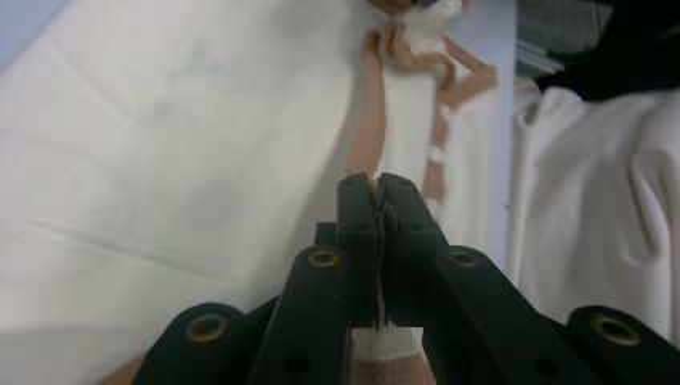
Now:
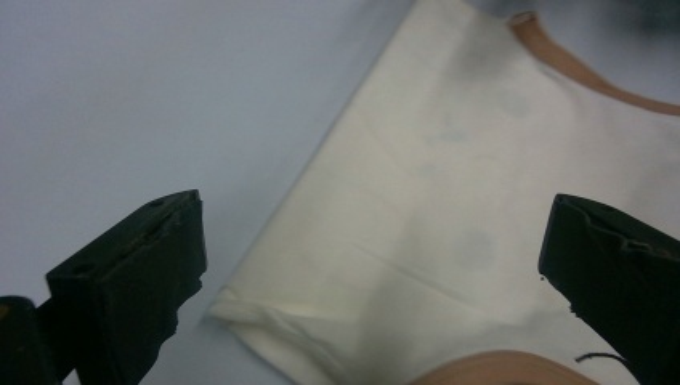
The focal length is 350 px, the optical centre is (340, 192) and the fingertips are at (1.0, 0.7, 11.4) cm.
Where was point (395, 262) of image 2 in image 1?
[97, 236]
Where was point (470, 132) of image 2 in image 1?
[229, 59]
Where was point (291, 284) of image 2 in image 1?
out of view
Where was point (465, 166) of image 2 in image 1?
[217, 101]
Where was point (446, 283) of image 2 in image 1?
[171, 252]
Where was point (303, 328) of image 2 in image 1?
out of view
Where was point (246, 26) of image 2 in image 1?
out of view
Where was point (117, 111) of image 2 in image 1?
out of view
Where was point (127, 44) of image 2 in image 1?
out of view
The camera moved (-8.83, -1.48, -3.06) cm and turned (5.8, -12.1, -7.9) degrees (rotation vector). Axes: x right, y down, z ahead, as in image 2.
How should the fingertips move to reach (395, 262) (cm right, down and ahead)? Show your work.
Match in image 1: (97, 236)
Lens distortion: small
With the camera's turn undone = (97, 236) rotated by (-5.8, 12.1, 7.9) degrees = (186, 240)
Shift in x = 186 - 395 = -209 px
Pixels from centre = 186 - 340 = -154 px
Depth = (focal length * move right - pixels from centre * move ahead) / shift = (350 * (-8.83) - (-154) * (-3.06)) / (-209) = (-3090.5 - 471.24) / (-209) = -3561.74 / (-209) = 17.0 cm
Right of the camera = (x - centre x) * depth / focal length = (395 - 340) * 17.0 / 350 = 2.7 cm
Down from the camera = (y - centre y) * depth / focal length = (262 - 192) * 17.0 / 350 = 3.4 cm
From the fingertips = (right, down, depth) - fingertips = (2.7, 3.4, 17.0) - (1.0, 0.7, 11.4) = (1.7, 2.7, 5.6) cm
Would the fingertips close on that exact spot? no
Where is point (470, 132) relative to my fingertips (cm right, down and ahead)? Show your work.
Match in image 1: (229, 59)
Lens distortion: small
With the camera's turn undone = (229, 59) rotated by (-5.8, 12.1, 7.9) degrees = (324, 94)
Shift in x = 324 - 470 = -146 px
Pixels from centre = 324 - 340 = -16 px
Depth = (focal length * move right - pixels from centre * move ahead) / shift = (350 * (-8.83) - (-16) * (-3.06)) / (-146) = (-3090.5 - 48.96) / (-146) = -3139.46 / (-146) = 21.5 cm
Right of the camera = (x - centre x) * depth / focal length = (470 - 340) * 21.5 / 350 = 8.0 cm
Down from the camera = (y - centre y) * depth / focal length = (132 - 192) * 21.5 / 350 = -3.7 cm
From the fingertips = (right, down, depth) - fingertips = (8.0, -3.7, 21.5) - (1.0, 0.7, 11.4) = (7.0, -4.4, 10.1) cm
Would the fingertips close on that exact spot? no
